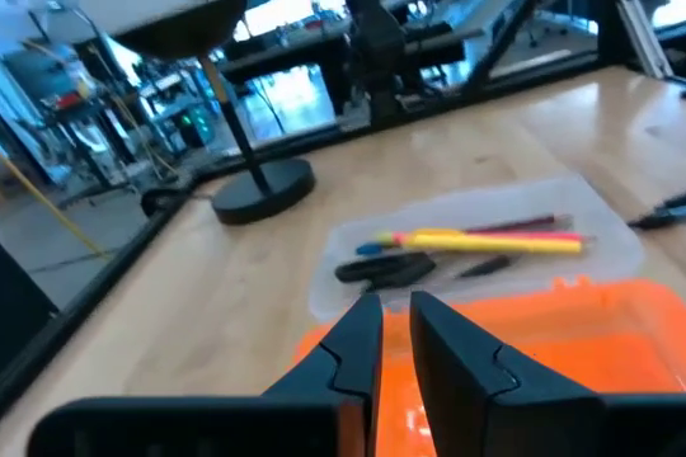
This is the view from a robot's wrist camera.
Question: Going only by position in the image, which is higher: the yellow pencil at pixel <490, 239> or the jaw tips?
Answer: the yellow pencil at pixel <490, 239>

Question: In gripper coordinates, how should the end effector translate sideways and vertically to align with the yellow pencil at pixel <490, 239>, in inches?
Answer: 3.8 right / 2.3 down

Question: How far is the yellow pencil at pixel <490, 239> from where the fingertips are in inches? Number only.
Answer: 9.2

